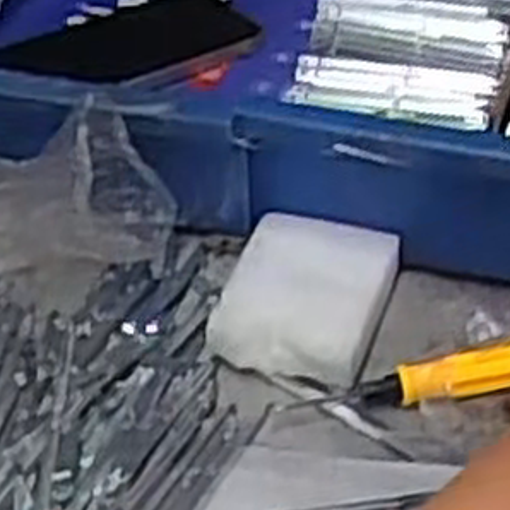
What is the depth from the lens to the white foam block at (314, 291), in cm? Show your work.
Opposite edges: (324, 220), (272, 379)
Real size across the view: about 6.9 cm
Apparent size = sqrt((324 - 272)^2 + (379 - 220)^2) = 167 px
Focal length: about 1360 px
Depth = focal length * real size / apparent size = 1360 * 6.9 / 167 = 56.2 cm
